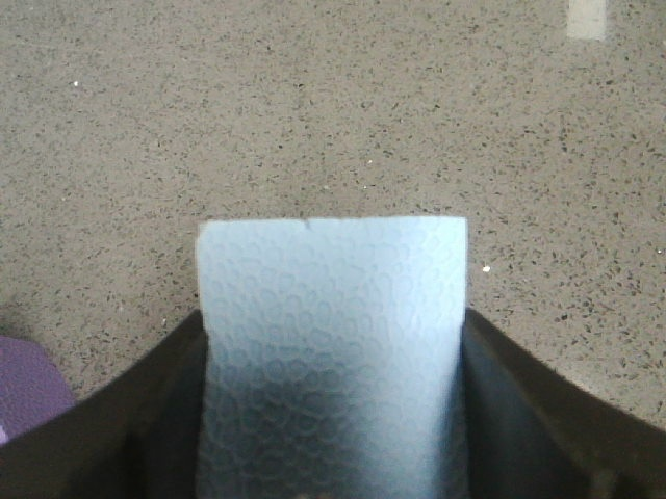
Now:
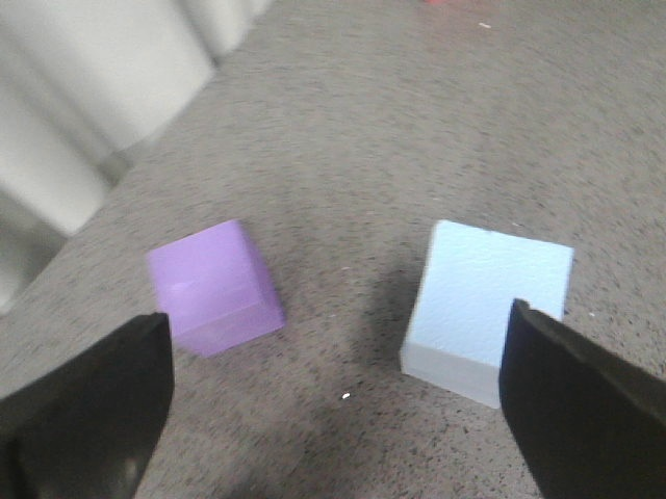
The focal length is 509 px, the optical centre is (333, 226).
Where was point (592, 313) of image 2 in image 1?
[487, 267]
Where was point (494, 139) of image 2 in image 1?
[310, 89]
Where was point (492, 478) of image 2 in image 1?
out of view
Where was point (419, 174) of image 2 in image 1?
[231, 161]
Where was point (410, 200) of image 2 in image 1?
[228, 198]
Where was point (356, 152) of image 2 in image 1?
[142, 159]
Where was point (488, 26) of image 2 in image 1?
out of view
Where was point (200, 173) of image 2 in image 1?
out of view
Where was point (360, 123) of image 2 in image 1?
[138, 119]
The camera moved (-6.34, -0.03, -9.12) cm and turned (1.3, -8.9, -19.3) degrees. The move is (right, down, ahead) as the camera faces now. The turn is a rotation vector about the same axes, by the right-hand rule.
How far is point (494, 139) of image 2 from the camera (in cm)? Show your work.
In image 1: (310, 89)
Lens distortion: small
Corrected for the turn = (310, 89) rotated by (-1.3, 8.9, 19.3) degrees = (433, 113)
Shift in x = 433 - 494 = -61 px
Pixels from centre = 433 - 333 = 100 px
Depth = (focal length · move right - pixels from centre · move ahead) / shift = (509 · (-6.34) - 100 · (-9.12)) / (-61) = (-3227.06 - (-912)) / (-61) = -2315.06 / (-61) = 38.0 cm
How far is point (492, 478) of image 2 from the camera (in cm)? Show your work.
In image 1: out of view, so can't triangulate
Depth by eye ≈ 29.1 cm
